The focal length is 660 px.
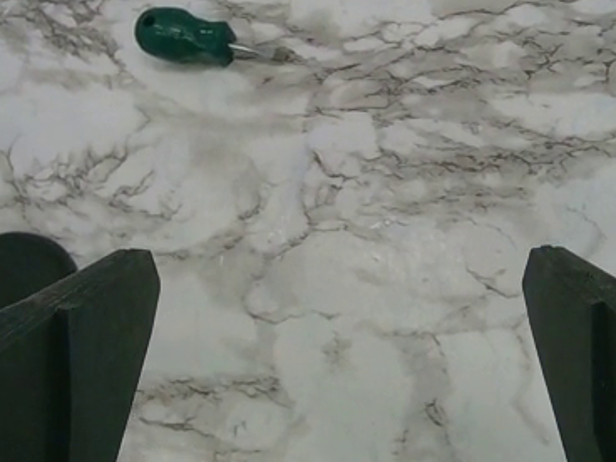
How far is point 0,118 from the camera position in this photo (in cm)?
47.5

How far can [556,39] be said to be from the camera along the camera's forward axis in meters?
0.345

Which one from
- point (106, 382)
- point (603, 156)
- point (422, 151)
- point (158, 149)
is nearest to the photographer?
point (106, 382)

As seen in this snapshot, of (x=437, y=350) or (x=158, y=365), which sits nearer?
(x=437, y=350)

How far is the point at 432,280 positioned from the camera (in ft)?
1.132

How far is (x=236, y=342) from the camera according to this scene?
1.240ft

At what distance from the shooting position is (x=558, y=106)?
0.338 m

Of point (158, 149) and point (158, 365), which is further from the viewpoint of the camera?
point (158, 149)

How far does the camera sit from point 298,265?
37.4 centimetres

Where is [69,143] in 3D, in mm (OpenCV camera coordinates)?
(-158, -59, 449)

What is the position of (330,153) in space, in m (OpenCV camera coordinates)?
(0.013, -0.045, 0.380)

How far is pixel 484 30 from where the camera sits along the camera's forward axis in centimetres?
36.1

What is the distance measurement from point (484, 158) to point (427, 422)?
5.52 inches

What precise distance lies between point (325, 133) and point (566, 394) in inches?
11.00

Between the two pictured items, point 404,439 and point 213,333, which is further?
point 213,333

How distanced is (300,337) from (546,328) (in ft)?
0.788

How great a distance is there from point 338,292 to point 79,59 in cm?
25.2

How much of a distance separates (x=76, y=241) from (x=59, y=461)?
340mm

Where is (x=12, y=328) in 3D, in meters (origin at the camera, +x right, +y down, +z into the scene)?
(-0.043, 0.014, 0.101)

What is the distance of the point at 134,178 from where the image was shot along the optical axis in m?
0.424

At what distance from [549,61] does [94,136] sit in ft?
0.956

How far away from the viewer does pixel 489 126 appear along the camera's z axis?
1.147 ft

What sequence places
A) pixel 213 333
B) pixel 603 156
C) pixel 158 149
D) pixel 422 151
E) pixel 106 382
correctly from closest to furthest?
pixel 106 382, pixel 603 156, pixel 422 151, pixel 213 333, pixel 158 149
